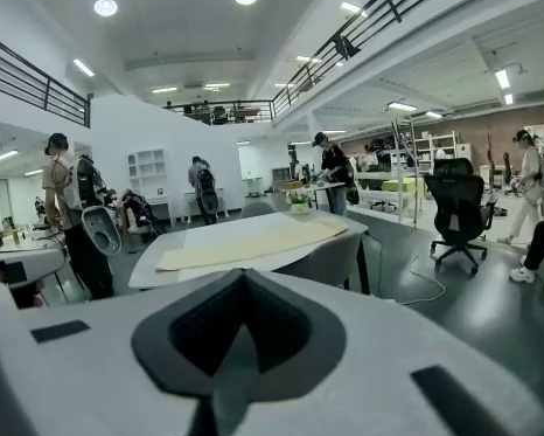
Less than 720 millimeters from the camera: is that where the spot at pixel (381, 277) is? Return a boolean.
False

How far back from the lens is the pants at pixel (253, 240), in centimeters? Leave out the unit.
91.4

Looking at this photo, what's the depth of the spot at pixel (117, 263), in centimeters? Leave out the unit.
201.5

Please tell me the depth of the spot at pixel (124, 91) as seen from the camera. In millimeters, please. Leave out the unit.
4457

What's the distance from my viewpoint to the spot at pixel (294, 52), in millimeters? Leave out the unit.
4791

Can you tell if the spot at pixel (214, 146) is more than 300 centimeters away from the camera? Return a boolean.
True

